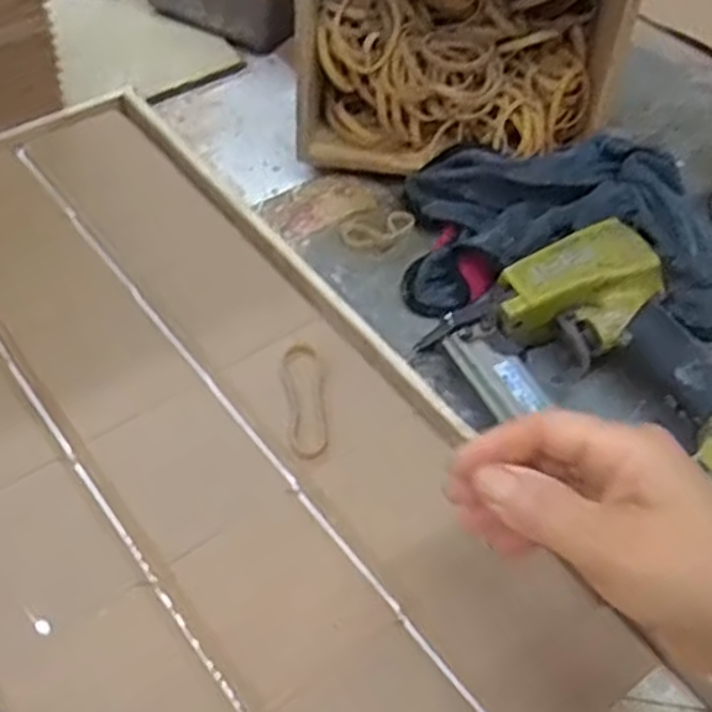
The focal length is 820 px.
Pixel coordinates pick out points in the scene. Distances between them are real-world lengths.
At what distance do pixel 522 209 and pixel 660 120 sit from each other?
0.19m

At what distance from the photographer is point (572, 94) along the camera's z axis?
562mm

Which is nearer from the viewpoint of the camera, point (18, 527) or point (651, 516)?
point (651, 516)

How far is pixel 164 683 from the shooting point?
1.158ft

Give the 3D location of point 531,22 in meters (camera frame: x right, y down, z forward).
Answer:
(0.121, -0.230, 0.593)

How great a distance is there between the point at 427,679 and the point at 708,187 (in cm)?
41.1

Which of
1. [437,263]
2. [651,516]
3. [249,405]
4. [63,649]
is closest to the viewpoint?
[651,516]

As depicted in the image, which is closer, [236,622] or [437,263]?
[236,622]

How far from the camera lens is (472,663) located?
37.1cm

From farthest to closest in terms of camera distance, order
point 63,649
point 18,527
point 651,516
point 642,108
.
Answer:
point 642,108 → point 18,527 → point 63,649 → point 651,516

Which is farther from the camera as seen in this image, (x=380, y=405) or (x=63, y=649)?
(x=380, y=405)

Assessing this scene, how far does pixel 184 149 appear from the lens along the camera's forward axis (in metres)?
0.58

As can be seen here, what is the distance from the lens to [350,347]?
1.592ft

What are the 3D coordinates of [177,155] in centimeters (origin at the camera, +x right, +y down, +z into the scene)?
(-12.6, -14.0, 57.9)

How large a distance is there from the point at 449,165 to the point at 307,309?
0.466 ft

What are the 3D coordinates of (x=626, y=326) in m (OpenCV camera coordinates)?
(0.147, -0.015, 0.461)

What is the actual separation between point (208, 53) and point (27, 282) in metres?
0.28

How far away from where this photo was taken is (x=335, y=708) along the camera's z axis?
0.36m

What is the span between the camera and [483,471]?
0.32 m

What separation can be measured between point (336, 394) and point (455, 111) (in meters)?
0.22

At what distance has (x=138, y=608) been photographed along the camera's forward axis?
0.38 metres

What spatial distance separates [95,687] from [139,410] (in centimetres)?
15.7

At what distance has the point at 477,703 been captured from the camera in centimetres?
36.2
